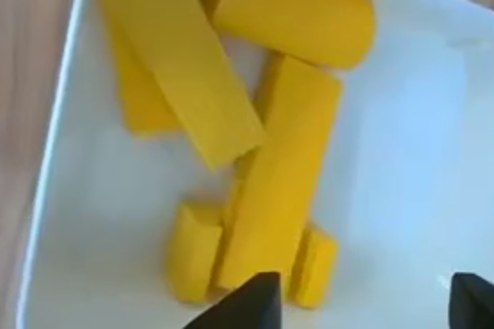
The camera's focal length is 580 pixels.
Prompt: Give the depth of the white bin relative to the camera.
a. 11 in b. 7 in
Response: a

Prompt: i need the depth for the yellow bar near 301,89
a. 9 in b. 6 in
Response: a

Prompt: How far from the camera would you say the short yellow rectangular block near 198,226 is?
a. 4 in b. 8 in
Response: b

